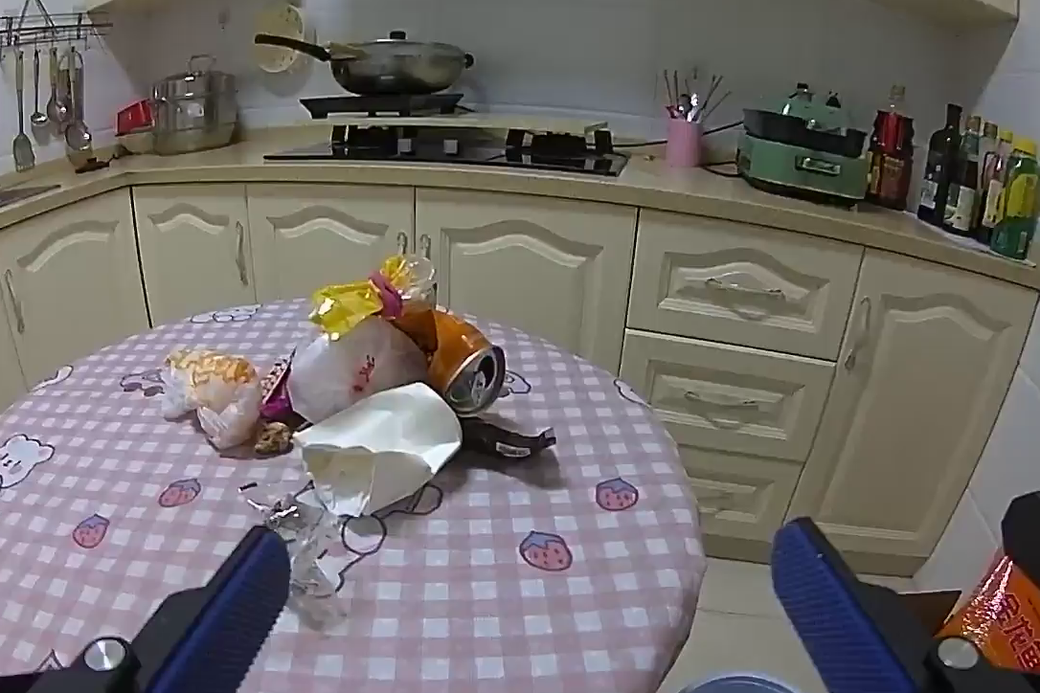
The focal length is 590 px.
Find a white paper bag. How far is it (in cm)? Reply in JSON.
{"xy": [376, 466], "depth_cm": 30.8}
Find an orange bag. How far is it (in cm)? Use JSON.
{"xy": [1004, 614], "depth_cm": 67.2}
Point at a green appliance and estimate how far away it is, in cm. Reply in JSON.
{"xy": [802, 151], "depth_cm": 95.1}
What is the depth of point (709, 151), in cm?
136.2
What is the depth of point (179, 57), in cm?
158.8
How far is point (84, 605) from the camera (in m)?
0.226
